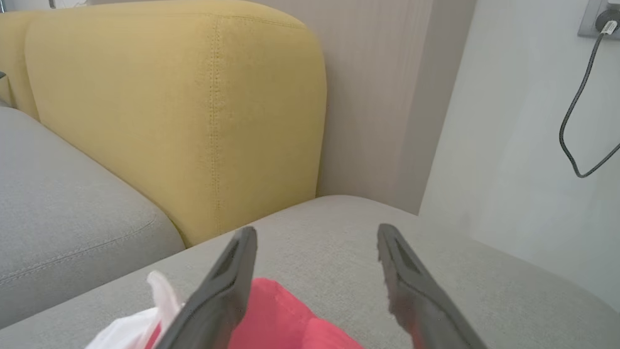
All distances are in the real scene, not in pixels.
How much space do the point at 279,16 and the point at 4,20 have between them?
4.596ft

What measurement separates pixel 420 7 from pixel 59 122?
105.7cm

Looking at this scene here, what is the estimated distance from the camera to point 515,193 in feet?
2.388

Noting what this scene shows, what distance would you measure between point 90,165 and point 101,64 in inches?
8.46

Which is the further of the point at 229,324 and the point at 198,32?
the point at 198,32

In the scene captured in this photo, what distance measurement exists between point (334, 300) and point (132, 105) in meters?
0.536

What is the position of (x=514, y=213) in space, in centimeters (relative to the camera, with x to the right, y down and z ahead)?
(50.6, 9.5, 73.5)

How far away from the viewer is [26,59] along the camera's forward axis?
1096mm

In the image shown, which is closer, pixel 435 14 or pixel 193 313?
pixel 193 313

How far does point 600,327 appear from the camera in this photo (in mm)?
321

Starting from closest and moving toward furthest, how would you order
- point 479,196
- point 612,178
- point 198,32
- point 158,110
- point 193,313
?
point 193,313, point 198,32, point 158,110, point 612,178, point 479,196

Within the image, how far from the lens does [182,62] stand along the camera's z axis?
0.486m

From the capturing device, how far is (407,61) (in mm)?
581

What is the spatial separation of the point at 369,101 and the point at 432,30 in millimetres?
164

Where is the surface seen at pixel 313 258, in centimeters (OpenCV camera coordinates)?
(0.5, 10.5, 37.5)

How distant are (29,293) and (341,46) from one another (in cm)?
65.9

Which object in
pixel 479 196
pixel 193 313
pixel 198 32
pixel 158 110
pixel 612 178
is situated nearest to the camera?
pixel 193 313

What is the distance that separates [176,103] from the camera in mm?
503

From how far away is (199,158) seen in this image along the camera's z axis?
51.2 cm

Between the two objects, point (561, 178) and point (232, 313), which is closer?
point (232, 313)

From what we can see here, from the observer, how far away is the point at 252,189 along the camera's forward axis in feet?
1.861

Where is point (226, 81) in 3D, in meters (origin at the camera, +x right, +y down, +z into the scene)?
(-0.125, -0.139, 0.480)

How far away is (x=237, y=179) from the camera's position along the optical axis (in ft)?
1.759
